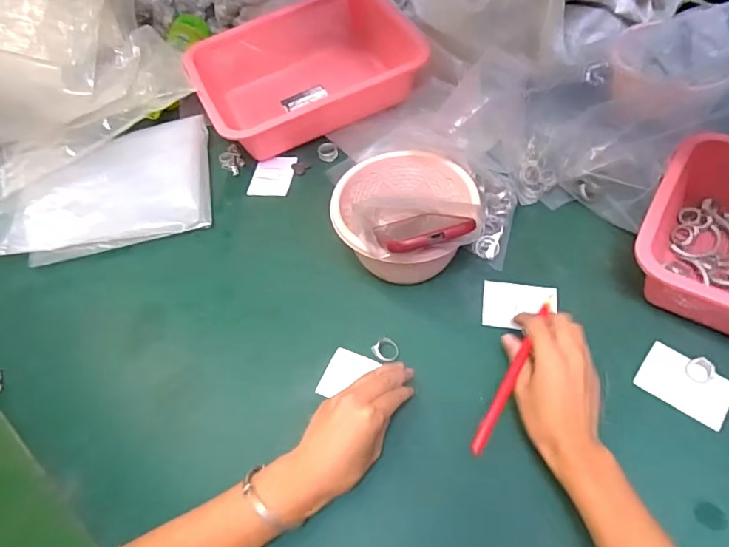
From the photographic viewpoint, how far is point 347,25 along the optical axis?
0.805m

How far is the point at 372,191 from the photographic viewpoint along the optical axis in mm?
574

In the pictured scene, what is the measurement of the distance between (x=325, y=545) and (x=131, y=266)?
382 millimetres

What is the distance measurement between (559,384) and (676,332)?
18.0 cm

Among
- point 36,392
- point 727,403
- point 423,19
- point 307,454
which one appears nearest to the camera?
point 307,454

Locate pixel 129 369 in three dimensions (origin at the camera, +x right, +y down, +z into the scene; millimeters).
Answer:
(-241, 98, 514)

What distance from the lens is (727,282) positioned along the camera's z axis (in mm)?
522

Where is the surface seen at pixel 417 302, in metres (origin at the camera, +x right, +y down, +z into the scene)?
(0.057, 0.032, 0.543)

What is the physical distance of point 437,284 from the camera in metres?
0.555

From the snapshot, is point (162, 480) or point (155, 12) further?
point (155, 12)

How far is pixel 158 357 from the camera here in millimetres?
521

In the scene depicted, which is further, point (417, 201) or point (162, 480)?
point (417, 201)

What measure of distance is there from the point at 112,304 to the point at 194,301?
0.296 ft

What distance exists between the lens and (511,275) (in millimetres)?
556

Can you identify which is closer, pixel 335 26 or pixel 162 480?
pixel 162 480

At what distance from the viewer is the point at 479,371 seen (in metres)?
0.493

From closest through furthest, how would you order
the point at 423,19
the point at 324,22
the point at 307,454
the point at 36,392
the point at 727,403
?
the point at 307,454 → the point at 727,403 → the point at 36,392 → the point at 423,19 → the point at 324,22

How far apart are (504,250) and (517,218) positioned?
5.6 cm

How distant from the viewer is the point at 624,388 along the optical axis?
1.547ft

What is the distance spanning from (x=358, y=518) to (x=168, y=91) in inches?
21.82

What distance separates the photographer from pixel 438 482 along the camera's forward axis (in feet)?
1.417

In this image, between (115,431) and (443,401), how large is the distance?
315mm

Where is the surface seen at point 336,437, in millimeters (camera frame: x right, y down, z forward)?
(-22, 132, 401)
